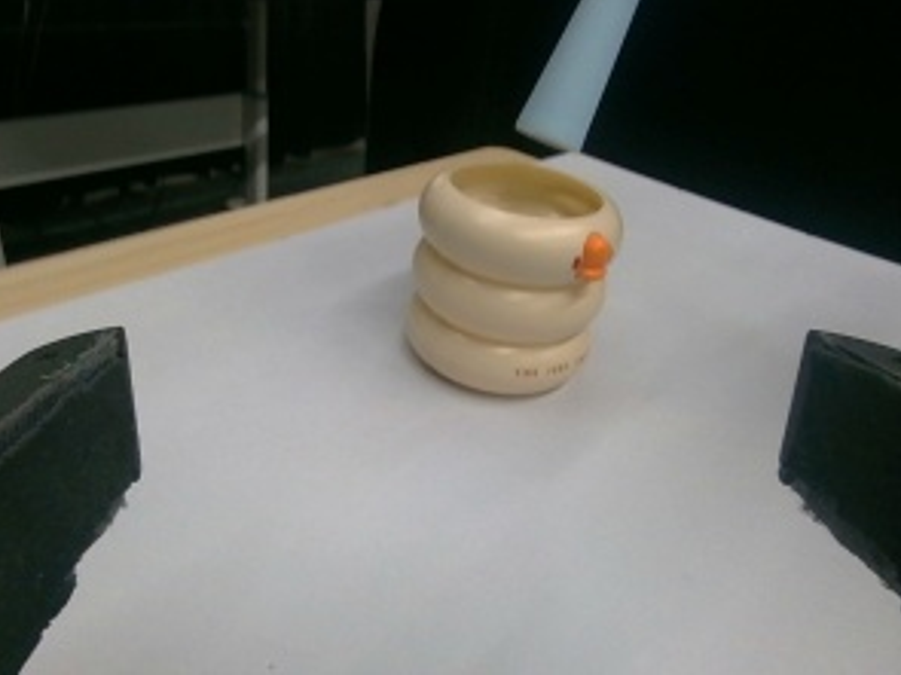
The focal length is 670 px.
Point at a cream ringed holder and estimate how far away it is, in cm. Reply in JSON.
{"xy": [511, 215], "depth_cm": 30.4}
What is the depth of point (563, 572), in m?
0.259
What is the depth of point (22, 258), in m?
1.682
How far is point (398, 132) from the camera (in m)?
1.654
